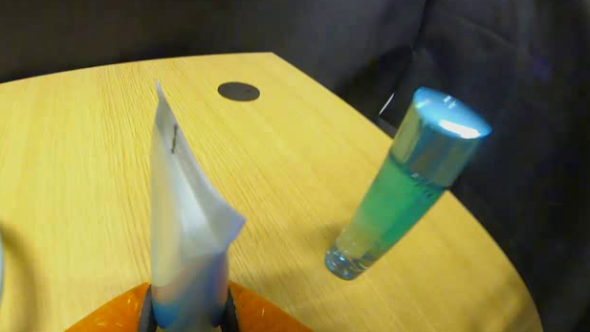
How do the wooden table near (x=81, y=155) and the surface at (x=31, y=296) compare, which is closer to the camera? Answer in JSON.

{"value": "surface at (x=31, y=296)"}

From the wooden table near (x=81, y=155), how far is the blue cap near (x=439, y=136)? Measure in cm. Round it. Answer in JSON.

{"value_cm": 26}

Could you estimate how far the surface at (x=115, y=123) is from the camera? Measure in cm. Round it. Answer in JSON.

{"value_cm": 25}

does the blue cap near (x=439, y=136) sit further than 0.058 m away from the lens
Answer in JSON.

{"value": true}

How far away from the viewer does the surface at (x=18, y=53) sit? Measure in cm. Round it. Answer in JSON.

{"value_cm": 25}

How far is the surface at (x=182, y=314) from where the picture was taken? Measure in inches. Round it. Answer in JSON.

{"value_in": 4}

